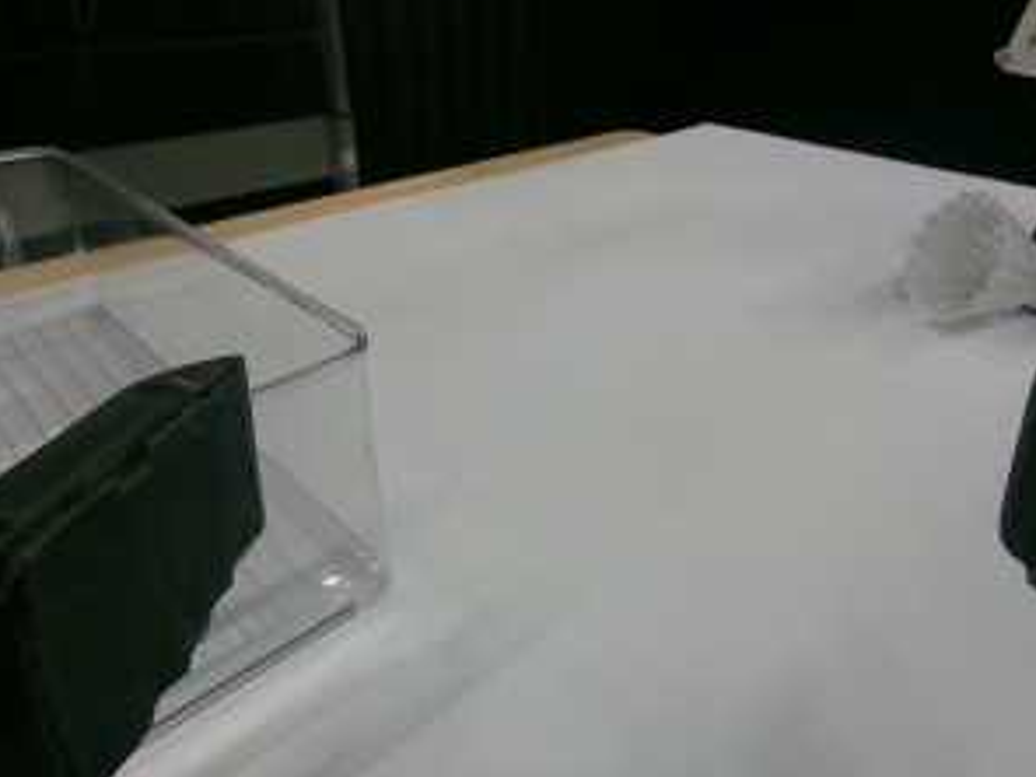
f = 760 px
Prompt: How much jaw opening does the white shuttlecock require in m? Round it. Reply in plain English.
Response: Best guess: 0.06 m.

